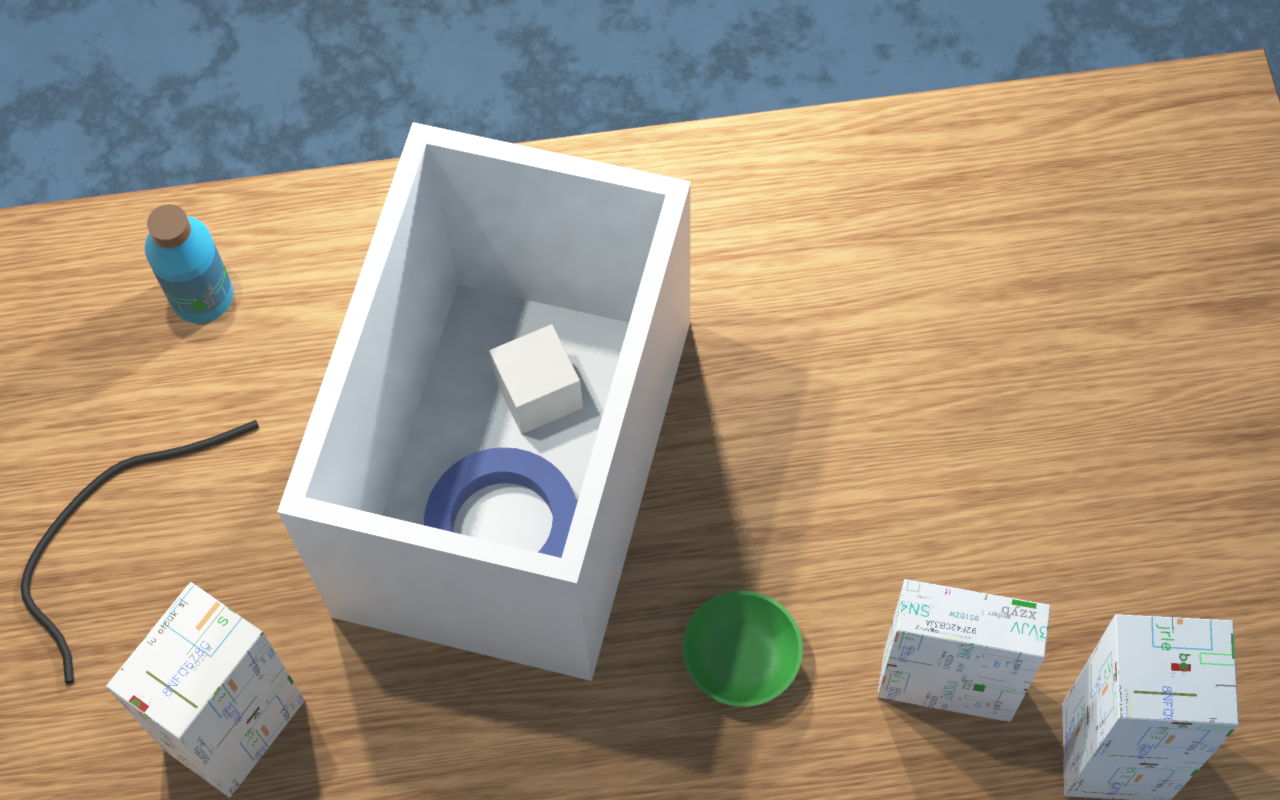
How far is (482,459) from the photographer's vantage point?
1.574 meters

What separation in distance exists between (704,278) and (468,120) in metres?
1.041

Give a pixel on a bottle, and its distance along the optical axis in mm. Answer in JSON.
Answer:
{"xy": [187, 265], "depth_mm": 1577}

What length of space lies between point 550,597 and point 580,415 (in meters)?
0.269

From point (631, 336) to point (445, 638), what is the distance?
28.6 cm

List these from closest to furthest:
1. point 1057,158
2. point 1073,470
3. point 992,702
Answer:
1. point 992,702
2. point 1073,470
3. point 1057,158

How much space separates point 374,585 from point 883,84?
4.572 feet

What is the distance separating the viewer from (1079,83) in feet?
5.667

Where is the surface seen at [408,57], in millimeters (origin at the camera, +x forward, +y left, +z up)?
(2676, 295, 437)

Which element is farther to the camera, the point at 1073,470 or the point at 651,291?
the point at 1073,470

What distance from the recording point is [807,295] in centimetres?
165.4

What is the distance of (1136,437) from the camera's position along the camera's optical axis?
62.96 inches

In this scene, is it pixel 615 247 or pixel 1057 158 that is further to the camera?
pixel 1057 158

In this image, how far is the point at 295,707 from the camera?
1.519 m

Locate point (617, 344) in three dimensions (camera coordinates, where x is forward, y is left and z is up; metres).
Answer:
(1.637, 0.018, 0.043)

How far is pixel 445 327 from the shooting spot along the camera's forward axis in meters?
1.646

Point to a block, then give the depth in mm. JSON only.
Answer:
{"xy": [536, 379], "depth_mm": 1569}

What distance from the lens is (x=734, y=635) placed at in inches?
60.57

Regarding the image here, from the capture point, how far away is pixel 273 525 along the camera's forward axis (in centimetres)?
158.6
